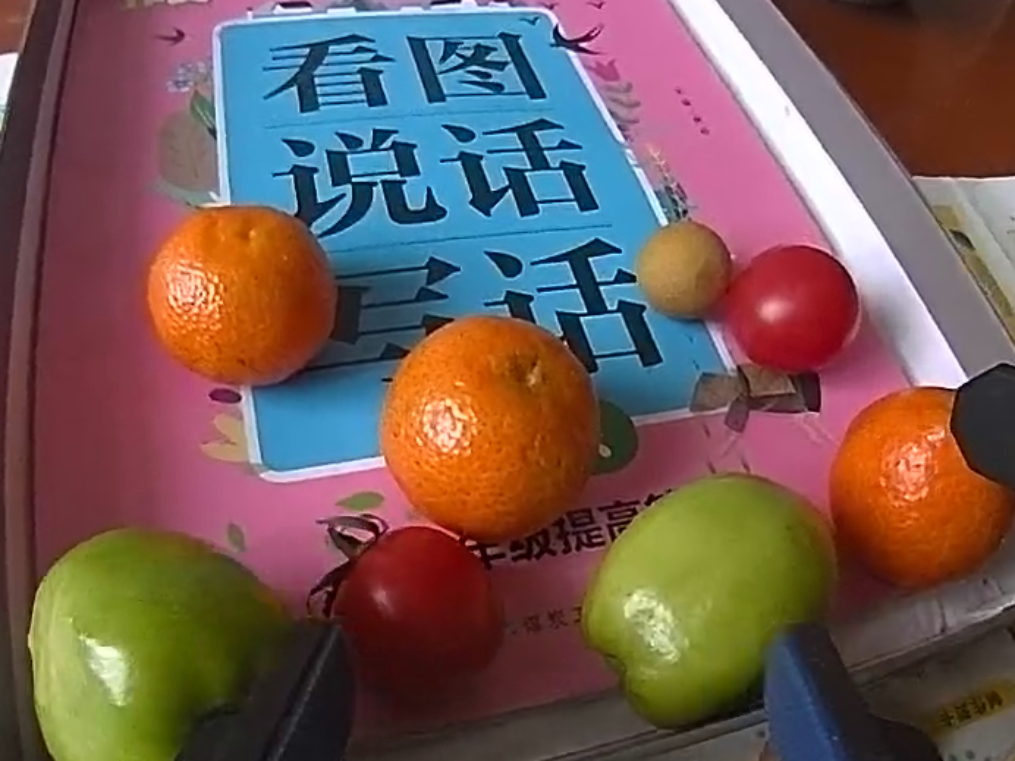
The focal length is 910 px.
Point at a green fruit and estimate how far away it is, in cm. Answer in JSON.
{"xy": [729, 557], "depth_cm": 14.5}
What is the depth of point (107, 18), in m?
0.246
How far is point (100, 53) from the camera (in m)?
0.236
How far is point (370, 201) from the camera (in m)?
0.223
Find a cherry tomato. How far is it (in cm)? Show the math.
Pixel: (794, 313)
Edge pixels: (722, 308), (858, 308)
Span in the image = 858 − 722 = 136 px
Physical span ≈ 3.3 cm
Depth = focal length × physical span / span in the image = 910 × 3.3 / 136 = 22.1 cm
